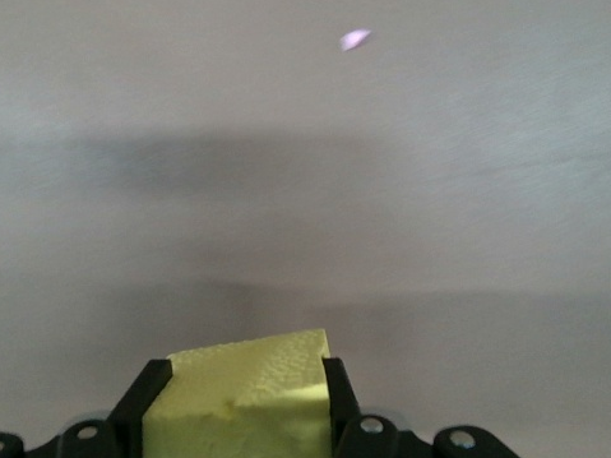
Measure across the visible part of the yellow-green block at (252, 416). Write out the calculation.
Physical size ≈ 4.7 cm
Opposite edges: (144, 416), (328, 416)
Size in the image = 328 − 144 = 184 px
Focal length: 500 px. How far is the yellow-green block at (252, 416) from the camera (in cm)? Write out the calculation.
Depth = focal length × physical size ÷ size in the image = 500 × 4.7 ÷ 184 = 12.8 cm
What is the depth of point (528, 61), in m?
0.22
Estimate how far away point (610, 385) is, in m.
0.23
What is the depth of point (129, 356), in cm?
26.3
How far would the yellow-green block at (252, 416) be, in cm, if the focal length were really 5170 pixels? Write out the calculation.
Depth = focal length × physical size ÷ size in the image = 5170 × 4.7 ÷ 184 = 132.1 cm
